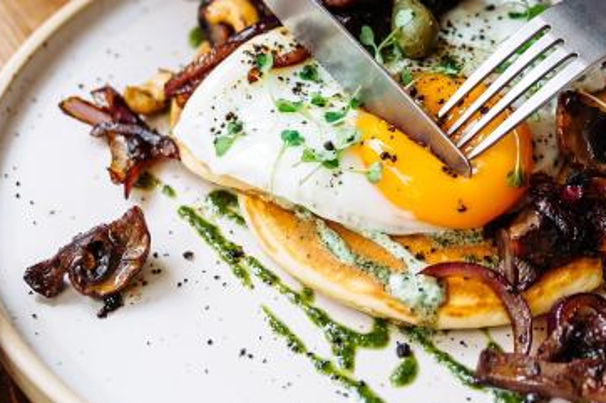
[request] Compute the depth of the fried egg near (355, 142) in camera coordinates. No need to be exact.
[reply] Approx. 54cm
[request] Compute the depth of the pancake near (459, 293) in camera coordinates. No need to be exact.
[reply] Approx. 52cm
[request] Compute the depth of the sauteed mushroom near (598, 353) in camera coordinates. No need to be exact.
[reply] Approx. 49cm
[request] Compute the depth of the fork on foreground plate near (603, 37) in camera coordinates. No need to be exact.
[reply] Approx. 56cm
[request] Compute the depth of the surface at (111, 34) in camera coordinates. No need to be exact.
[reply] Approx. 62cm
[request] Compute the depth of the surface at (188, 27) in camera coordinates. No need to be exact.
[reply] Approx. 63cm
